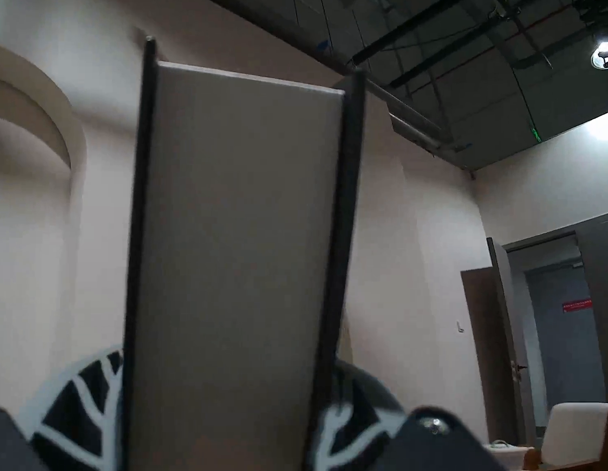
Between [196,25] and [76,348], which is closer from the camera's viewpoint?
[76,348]

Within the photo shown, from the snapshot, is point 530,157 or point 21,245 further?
point 530,157

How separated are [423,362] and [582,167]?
2.715 metres

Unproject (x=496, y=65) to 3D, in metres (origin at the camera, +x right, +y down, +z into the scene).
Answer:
(2.405, -2.070, 4.940)

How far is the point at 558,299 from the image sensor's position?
17.564ft

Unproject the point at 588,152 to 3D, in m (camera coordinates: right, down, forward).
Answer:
(2.678, -0.756, 3.707)

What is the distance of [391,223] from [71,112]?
6.322ft

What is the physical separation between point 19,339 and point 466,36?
13.711 feet

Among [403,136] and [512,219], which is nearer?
[403,136]

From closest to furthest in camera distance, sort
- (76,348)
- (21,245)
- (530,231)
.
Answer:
(76,348)
(21,245)
(530,231)

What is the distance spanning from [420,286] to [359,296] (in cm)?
66.2

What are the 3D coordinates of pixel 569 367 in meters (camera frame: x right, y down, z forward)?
(3.401, 1.646, 5.014)

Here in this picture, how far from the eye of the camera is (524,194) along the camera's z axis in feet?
13.486

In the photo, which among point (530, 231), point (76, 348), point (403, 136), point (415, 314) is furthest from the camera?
point (530, 231)

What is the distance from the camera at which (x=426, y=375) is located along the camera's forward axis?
2332mm

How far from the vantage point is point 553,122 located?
483.2cm

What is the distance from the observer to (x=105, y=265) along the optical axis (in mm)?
1179

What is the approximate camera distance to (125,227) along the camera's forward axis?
1.266 m

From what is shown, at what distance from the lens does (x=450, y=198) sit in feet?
13.050

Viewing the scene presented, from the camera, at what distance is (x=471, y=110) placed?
551.6cm

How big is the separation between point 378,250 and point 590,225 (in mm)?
2436

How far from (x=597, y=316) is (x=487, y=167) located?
1860 mm

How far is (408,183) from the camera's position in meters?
3.415
